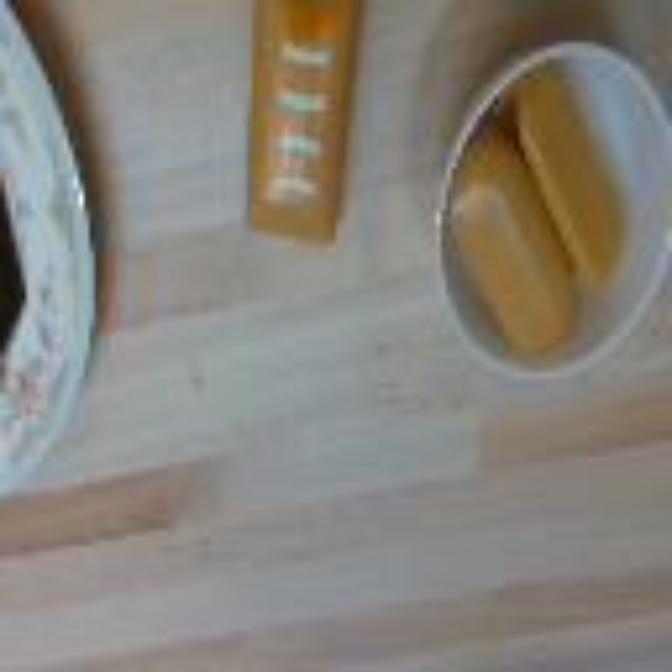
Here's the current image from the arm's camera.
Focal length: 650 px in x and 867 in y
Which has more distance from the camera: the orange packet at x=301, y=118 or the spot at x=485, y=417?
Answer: The spot at x=485, y=417
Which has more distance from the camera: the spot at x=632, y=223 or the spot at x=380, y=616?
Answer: The spot at x=380, y=616
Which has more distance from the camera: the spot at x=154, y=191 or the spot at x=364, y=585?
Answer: The spot at x=364, y=585
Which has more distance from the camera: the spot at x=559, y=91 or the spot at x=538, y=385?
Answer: The spot at x=538, y=385
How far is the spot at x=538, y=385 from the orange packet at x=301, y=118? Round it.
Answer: Approximately 17 cm
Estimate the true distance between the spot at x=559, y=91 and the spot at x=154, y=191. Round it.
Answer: Approximately 20 cm
